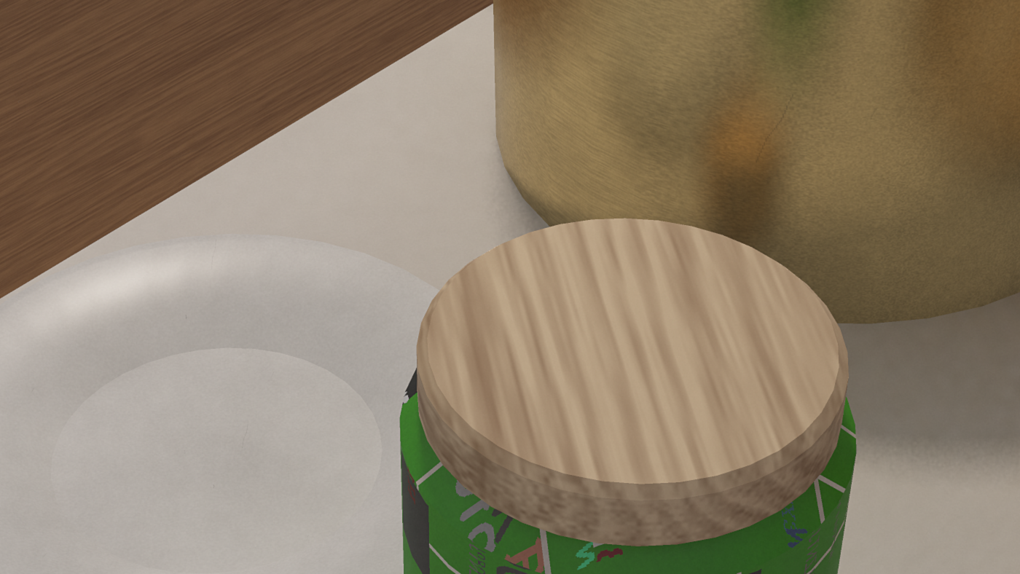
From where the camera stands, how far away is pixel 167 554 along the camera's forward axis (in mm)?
508

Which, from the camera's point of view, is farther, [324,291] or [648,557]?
[324,291]

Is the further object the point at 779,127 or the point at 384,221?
the point at 384,221

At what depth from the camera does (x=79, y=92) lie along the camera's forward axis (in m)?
2.161

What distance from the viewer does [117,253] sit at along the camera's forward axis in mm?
578

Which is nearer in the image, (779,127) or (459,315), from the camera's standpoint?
(459,315)

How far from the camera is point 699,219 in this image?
574mm

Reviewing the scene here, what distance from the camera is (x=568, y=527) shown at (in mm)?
368

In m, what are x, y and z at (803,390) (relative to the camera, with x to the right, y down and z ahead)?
(0.053, 0.019, 0.381)

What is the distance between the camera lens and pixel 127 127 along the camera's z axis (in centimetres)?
211.3

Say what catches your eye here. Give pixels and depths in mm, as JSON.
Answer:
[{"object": "jar", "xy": [626, 411], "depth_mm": 376}]

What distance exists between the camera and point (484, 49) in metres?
0.695

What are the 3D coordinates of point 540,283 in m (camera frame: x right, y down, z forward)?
(0.006, -0.001, 0.404)

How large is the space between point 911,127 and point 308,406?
0.562 feet

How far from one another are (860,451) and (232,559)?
0.163 meters

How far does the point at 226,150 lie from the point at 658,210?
5.061 feet

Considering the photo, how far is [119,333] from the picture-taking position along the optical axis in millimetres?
565

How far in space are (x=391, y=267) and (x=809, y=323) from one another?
7.86 inches
